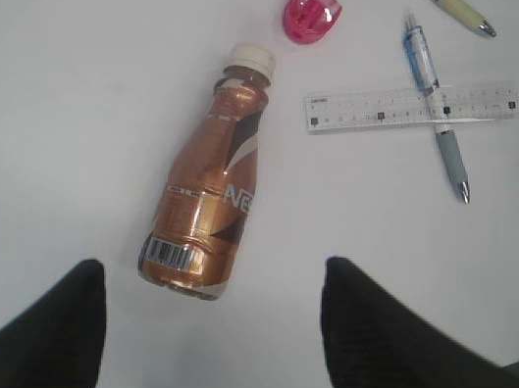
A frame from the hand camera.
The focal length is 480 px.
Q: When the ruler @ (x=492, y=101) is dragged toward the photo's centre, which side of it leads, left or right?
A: left
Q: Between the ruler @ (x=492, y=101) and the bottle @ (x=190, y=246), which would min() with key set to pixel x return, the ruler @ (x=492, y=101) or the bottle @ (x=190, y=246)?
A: the bottle
